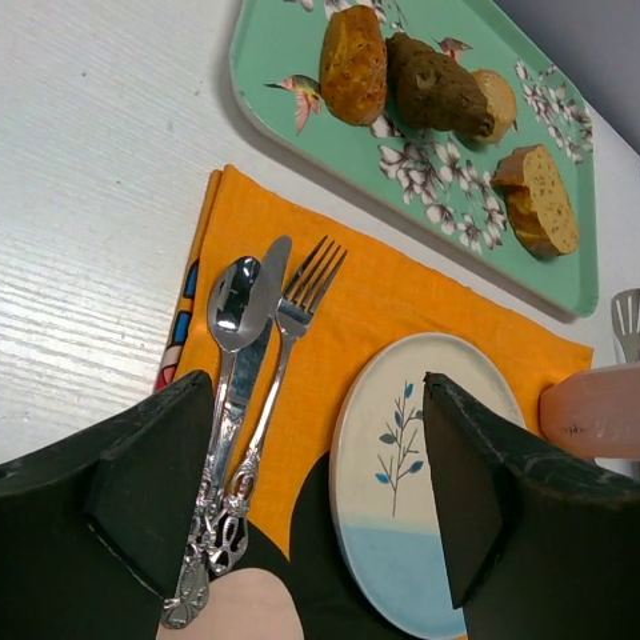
Operator: What distance is the pink mug from the robot's fingertips?
Robot: Roughly 13.6 inches
Operator: How far left or right of the fingertips is the plate near x=382, y=496?
Robot: Right 1.4 inches
Operator: The tray near x=430, y=174: left or right of the hand?
Robot: Right
Operator: Is the bread near x=352, y=74 positioned less than 5 inches from the arm's fingertips? Return a boolean.
Robot: False
Operator: How far forward is the plate near x=382, y=496, measured from the fingertips along where the gripper points?
Robot: Roughly 1.8 inches
